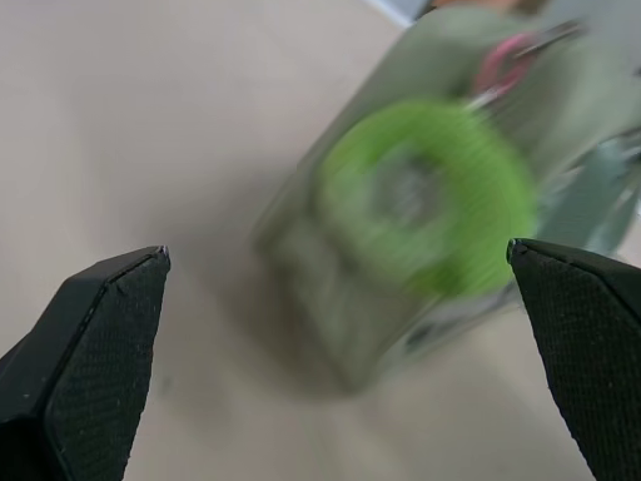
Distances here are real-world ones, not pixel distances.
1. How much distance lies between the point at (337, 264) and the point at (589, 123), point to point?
0.102 metres
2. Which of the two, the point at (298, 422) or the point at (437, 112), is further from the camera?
the point at (298, 422)
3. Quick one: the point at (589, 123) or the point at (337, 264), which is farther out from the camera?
the point at (337, 264)
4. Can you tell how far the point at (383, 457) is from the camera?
0.210 metres
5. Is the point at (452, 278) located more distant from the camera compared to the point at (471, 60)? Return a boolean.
false
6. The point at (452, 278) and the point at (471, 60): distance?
0.080 metres
